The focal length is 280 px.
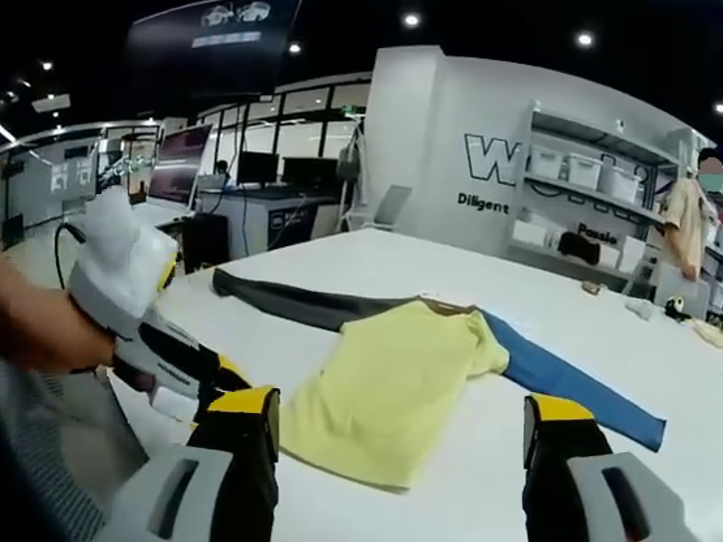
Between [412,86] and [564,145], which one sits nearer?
[564,145]

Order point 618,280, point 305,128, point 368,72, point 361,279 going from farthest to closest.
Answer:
point 305,128 → point 368,72 → point 618,280 → point 361,279

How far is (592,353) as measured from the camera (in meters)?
0.389

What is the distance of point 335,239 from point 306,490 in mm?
898

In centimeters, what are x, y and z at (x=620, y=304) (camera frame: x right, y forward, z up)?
(92.6, 65.9, -12.4)

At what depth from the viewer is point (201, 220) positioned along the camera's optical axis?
89.13 inches

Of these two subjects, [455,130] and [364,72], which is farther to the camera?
[364,72]

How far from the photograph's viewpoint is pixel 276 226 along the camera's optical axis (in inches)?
88.87

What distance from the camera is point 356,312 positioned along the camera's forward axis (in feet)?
1.607

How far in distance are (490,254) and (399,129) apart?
1.542 meters

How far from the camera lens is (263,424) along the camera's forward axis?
79 mm

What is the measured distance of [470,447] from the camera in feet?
0.756

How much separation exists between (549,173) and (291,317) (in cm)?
210.6

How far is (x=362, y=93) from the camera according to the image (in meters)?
3.222

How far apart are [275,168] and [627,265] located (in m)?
3.623

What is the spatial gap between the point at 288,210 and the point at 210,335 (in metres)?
2.064

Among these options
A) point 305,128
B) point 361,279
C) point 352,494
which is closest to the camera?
point 352,494

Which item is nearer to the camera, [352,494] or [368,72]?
[352,494]

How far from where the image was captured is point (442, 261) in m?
0.900

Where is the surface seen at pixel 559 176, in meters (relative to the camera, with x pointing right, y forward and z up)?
(1.525, 1.656, 0.754)

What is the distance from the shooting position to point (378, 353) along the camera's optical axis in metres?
0.363

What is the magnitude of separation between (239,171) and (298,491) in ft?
9.496

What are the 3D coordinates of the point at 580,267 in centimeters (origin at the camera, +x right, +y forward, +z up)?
(197.3, 192.9, 3.0)
